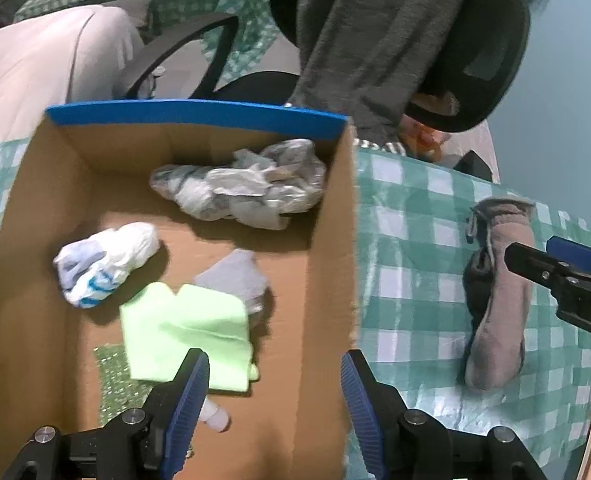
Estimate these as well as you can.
**Question:** Are the camera and the spot at (50,152) more than 0.3 metres apart?
**Answer:** Nope.

**Question:** Taking 0.54 metres as the threshold, is the spot at (227,74) beyond it from the camera?
**Answer:** Yep.

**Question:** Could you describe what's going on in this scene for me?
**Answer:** An open cardboard box holding several items, including a pale green cloth and a crumpled silvery plastic bundle, sits on a table with a green and white checked cover. A rolled greyish-brown fabric item lies on the table to the right, and an office chair with a grey cloth draped over it stands behind. Black gripper parts reach in from the bottom and right edges.

**Question:** Camera distance of the spot at (266,174)?
**Answer:** About 0.217 metres.

**Question:** Need depth of the cardboard box @ (329,257) from the camera.
**Answer:** About 0.212 metres.

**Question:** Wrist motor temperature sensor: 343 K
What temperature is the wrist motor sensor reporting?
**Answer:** The wrist motor sensor is reporting 343 K.

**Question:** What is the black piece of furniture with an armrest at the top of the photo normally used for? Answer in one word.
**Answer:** Sitting

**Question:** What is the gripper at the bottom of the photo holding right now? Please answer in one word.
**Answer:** Nothing

